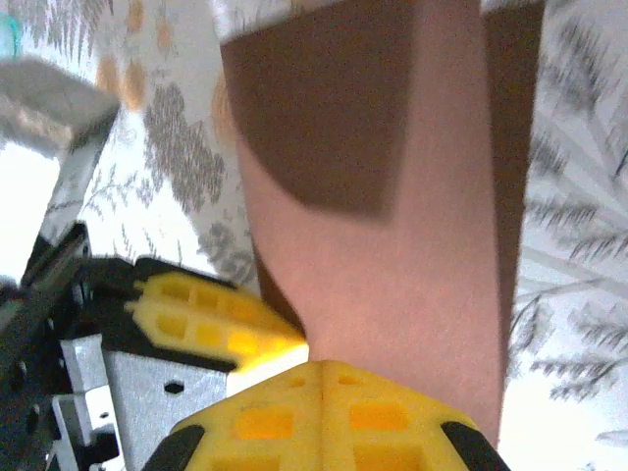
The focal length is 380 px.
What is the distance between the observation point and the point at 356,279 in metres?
0.13

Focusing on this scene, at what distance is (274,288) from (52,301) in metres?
0.08

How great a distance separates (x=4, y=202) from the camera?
0.09 metres

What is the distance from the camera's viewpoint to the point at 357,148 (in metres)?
0.12

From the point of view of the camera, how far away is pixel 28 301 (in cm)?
10.9

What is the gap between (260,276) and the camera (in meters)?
0.16

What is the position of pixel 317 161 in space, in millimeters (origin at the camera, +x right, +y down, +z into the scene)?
(0, -26, 137)

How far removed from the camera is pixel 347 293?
0.439ft

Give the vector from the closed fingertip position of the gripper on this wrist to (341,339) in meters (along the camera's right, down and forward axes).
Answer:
(0.008, 0.001, 0.044)

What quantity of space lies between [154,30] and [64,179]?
15.4 centimetres

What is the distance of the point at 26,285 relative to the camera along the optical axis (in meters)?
0.12

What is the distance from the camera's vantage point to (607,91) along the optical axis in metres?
0.08

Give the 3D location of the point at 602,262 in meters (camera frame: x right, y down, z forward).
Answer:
(0.065, 0.006, 0.086)

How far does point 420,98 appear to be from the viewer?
110mm

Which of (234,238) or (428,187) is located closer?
(428,187)

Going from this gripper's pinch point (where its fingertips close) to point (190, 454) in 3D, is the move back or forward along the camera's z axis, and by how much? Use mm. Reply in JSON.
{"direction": "back", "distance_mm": 37}

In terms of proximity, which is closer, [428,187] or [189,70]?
[428,187]

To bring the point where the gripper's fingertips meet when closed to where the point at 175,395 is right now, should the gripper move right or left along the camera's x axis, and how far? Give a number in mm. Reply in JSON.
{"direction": "left", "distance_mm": 43}

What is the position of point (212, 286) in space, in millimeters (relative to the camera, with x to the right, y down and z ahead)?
(-40, 19, 146)

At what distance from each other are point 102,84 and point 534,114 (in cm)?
27.3

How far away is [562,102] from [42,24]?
422 mm

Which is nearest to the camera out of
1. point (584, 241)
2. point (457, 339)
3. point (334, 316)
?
point (584, 241)

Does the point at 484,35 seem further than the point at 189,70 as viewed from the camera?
No

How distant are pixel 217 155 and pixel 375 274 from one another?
0.324ft

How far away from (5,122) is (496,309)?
12.2 centimetres

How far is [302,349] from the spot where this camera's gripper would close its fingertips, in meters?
0.05

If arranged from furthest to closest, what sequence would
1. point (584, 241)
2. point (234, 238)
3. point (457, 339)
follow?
1. point (234, 238)
2. point (457, 339)
3. point (584, 241)
